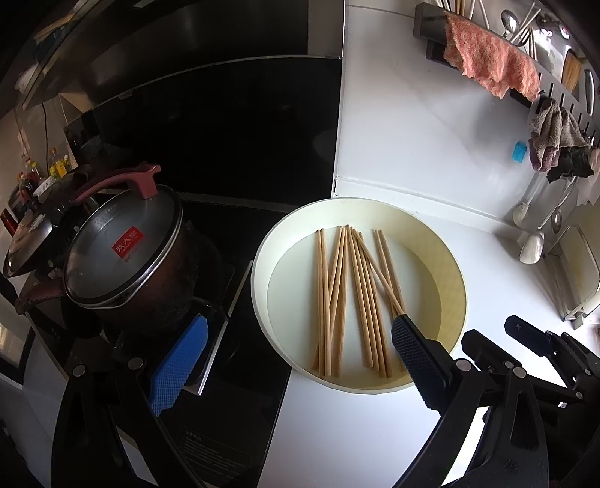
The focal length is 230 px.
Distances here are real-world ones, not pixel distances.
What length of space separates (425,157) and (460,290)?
0.895 ft

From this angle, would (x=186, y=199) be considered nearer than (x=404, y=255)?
No

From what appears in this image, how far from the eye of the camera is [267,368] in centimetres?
27.4

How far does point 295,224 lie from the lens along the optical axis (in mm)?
353

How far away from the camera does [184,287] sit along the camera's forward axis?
0.253m

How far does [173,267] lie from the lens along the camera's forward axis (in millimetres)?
226

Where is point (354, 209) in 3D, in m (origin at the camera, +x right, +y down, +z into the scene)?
(0.091, -0.069, 0.374)

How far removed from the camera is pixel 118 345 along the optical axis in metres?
0.224

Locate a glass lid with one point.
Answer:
(124, 258)

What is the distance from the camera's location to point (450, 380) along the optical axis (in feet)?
0.197

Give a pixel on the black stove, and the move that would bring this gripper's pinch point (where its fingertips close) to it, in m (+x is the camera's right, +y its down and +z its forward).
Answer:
(240, 360), offset (-0.080, 0.113, 0.149)

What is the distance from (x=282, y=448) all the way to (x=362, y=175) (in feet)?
1.642

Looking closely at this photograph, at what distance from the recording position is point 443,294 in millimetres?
304

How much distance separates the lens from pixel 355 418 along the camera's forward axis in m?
0.229

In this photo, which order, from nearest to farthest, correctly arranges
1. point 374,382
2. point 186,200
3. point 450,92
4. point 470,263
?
point 374,382
point 450,92
point 470,263
point 186,200

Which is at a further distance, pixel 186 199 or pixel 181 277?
pixel 186 199

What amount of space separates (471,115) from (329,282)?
16.15 inches

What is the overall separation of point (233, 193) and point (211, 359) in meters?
0.331

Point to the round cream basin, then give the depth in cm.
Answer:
[456,278], 27.9 cm

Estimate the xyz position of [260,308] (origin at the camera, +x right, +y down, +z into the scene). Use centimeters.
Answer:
(-4.6, 6.6, 25.7)

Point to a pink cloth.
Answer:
[491, 71]
